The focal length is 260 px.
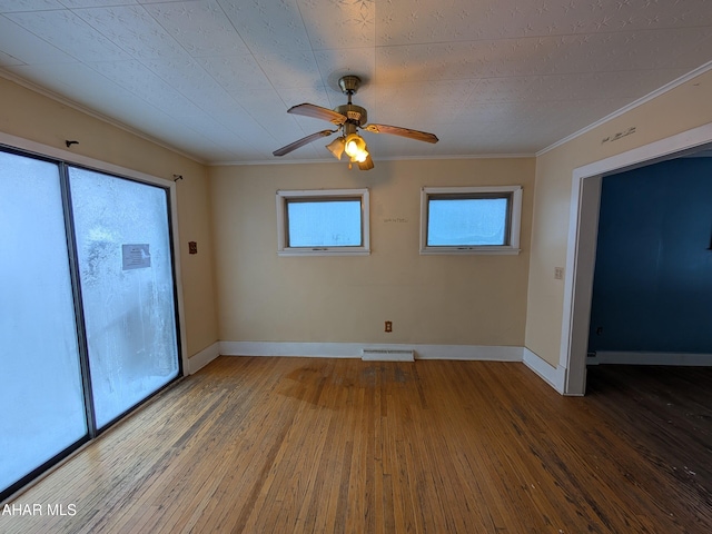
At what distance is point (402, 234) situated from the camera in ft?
10.5

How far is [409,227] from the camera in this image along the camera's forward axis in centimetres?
317

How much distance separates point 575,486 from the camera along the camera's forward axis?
5.17 ft

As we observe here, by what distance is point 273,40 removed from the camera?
126 centimetres

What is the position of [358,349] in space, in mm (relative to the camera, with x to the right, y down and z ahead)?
(35, 1058, 3367)

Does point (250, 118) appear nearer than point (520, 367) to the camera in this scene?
Yes

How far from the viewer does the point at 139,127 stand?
2240 mm

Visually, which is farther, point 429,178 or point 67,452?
point 429,178

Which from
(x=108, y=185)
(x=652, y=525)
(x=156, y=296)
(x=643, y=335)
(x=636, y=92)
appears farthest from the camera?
(x=643, y=335)

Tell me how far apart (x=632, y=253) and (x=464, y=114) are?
105 inches

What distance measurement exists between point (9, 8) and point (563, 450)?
3.78 metres

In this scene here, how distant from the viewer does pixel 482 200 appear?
3172mm

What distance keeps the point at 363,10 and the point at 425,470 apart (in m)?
2.49

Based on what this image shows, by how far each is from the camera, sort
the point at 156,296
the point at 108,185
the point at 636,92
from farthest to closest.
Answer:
the point at 156,296 → the point at 108,185 → the point at 636,92

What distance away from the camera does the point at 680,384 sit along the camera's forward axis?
264 cm

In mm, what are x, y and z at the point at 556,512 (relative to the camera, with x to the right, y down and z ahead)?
(1090, 1332, 1433)

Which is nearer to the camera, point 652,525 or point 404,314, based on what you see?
point 652,525

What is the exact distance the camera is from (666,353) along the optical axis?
9.96ft

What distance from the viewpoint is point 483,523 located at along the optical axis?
138 cm

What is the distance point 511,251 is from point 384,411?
2.27 meters

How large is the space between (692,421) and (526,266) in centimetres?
174

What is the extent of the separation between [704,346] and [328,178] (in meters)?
4.69

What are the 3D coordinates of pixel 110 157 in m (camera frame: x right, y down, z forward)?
(-1.95, -0.87, 2.09)
